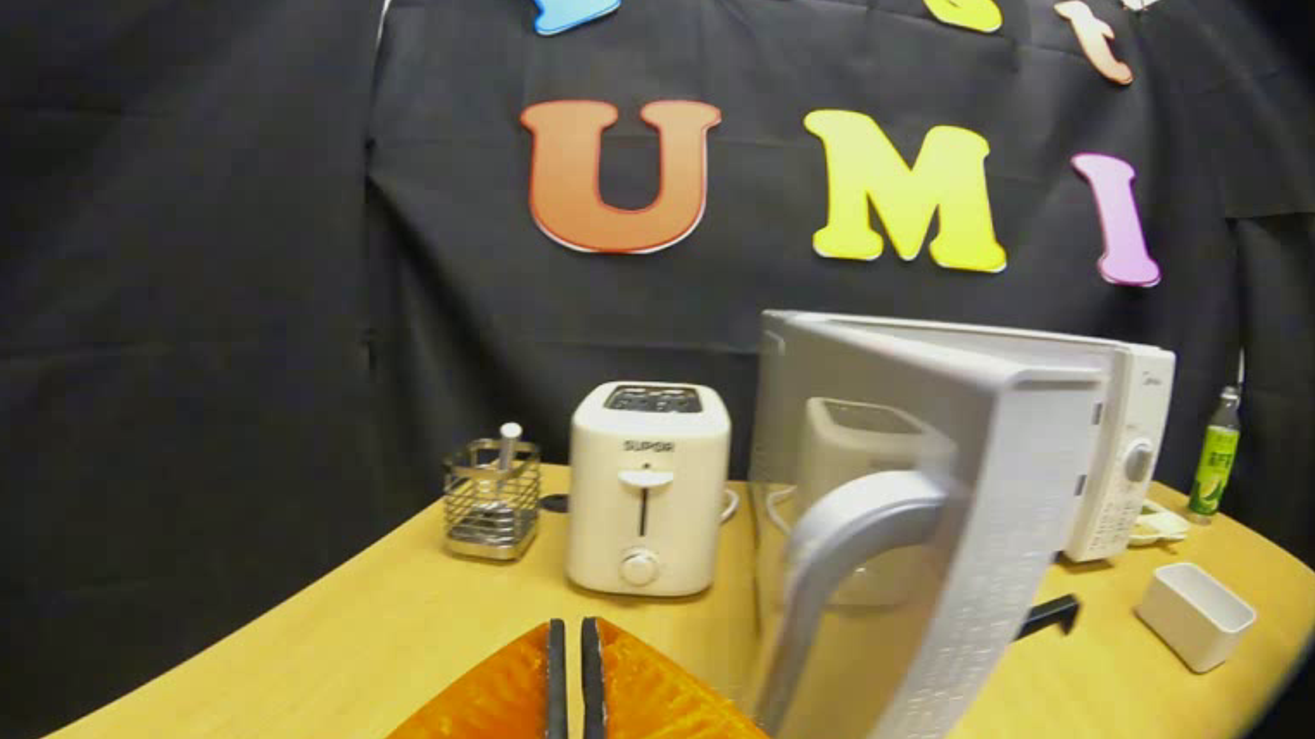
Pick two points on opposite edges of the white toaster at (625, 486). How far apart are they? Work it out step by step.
True span ≈ 11.4 cm
Opposite edges: (570, 484), (725, 492)
Span in pixels = sqrt((725 - 570)^2 + (492 - 484)^2) = 155 px
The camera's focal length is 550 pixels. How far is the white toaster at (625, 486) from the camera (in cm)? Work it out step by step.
Distance = focal length * true span / span in pixels = 550 * 11.4 / 155 = 40.5 cm
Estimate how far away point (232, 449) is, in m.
0.618
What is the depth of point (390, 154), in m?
0.790
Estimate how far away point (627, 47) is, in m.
0.734
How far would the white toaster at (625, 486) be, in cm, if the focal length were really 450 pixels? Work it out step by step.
Distance = focal length * true span / span in pixels = 450 * 11.4 / 155 = 33.1 cm
